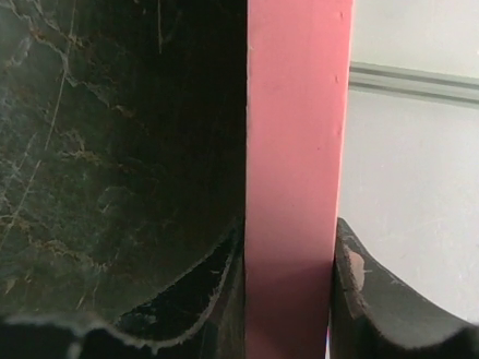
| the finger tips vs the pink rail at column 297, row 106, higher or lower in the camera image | lower |
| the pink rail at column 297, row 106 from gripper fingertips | 6.2 centimetres |
